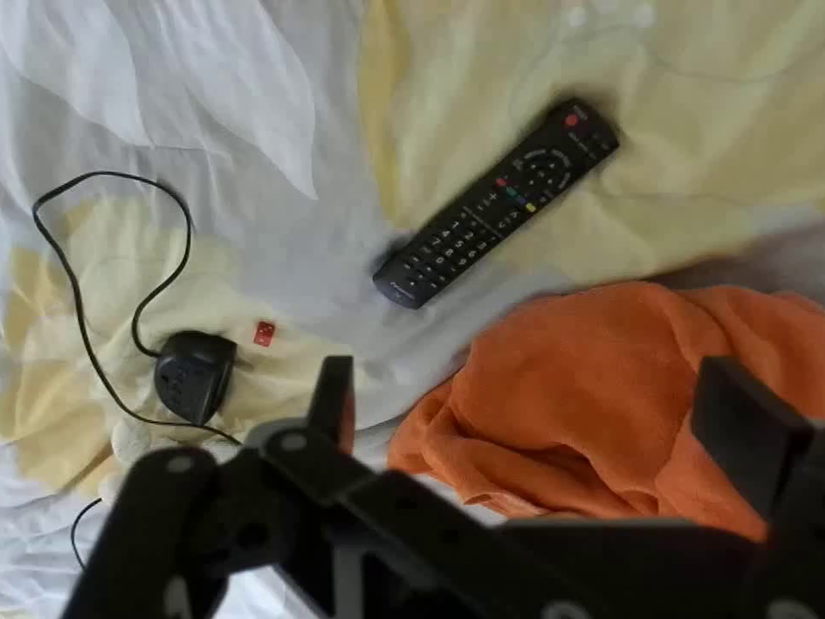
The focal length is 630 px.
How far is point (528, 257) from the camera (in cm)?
49.2
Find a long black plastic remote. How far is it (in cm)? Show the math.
Position in the image: (495, 204)
Edge pixels: (382, 294), (601, 113)
Span in the image = √((601 − 382)² + (294 − 113)²) = 284 px
Actual span ≈ 21.2 cm
Distance from the camera = focal length × actual span ÷ span in the image = 630 × 21.2 ÷ 284 = 47.0 cm
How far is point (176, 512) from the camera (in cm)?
9.5
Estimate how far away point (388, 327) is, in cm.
55.0
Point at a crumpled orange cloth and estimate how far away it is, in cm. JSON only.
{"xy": [585, 369], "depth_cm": 44.8}
